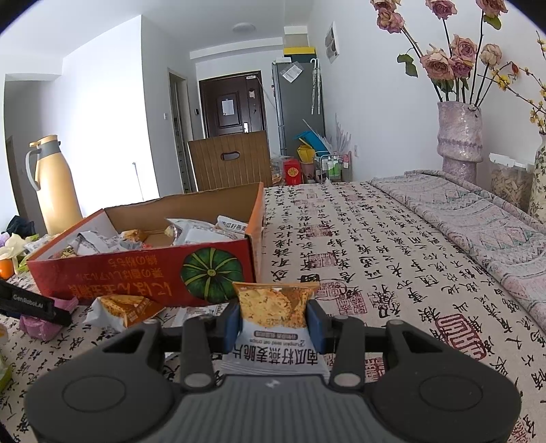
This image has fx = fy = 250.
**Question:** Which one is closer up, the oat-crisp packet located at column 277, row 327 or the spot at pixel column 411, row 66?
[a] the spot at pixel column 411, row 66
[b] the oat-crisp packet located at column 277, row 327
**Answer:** b

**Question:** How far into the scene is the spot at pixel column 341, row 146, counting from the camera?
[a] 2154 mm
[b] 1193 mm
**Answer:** a

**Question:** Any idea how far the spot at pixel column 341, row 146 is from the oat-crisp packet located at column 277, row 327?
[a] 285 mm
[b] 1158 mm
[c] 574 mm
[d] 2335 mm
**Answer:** d

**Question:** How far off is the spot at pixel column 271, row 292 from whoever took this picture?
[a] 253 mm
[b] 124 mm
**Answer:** b

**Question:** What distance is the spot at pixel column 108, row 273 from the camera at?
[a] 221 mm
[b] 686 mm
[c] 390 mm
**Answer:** a

